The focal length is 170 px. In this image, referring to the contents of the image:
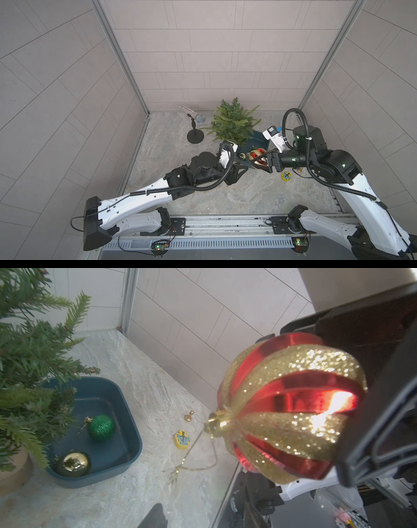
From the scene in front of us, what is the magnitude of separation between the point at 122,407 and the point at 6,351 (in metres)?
0.290

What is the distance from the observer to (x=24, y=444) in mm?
151

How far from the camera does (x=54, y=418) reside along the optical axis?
6.88 inches

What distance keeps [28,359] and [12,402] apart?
0.041 metres

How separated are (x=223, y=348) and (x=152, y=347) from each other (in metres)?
0.348

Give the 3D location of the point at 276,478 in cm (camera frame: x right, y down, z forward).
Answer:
(3.3, 3.7, 8.1)

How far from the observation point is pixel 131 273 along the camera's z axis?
2.163 ft

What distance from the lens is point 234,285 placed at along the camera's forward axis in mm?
561

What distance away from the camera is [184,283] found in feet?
2.049

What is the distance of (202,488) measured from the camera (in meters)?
0.433

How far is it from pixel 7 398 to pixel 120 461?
272 millimetres

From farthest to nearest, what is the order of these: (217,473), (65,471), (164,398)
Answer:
(164,398) > (217,473) > (65,471)

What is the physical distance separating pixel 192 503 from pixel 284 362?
41.3 cm

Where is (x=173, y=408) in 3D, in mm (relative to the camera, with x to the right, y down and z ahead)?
(-121, 38, 577)

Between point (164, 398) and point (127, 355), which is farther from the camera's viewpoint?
point (127, 355)

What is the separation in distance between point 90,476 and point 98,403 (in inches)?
8.55

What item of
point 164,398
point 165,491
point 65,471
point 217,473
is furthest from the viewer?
point 164,398

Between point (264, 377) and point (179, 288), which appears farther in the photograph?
point (179, 288)

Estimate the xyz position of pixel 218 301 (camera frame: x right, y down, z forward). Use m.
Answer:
(0.032, -0.304, 0.598)

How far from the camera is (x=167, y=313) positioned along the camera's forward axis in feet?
2.275

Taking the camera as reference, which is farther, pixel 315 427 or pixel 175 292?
pixel 175 292

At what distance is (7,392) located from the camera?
0.140 m

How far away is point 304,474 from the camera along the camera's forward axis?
0.072m
